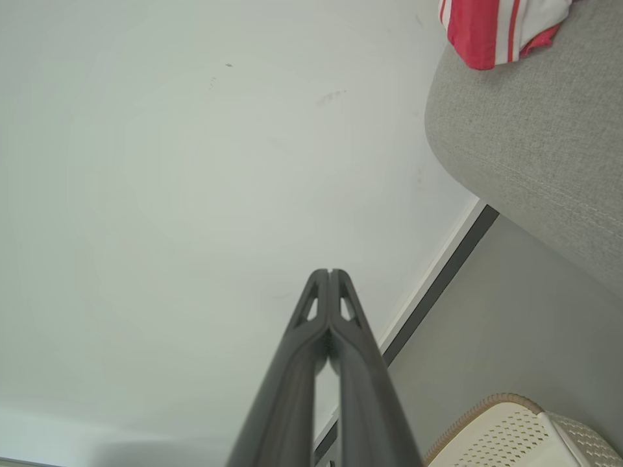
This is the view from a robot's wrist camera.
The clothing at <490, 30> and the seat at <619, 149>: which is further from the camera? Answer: clothing
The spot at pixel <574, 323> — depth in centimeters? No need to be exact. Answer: 45
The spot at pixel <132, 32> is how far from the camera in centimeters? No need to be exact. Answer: 50
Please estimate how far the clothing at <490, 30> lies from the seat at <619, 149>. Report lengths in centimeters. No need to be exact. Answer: 13
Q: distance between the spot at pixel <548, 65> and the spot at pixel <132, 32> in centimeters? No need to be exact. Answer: 55
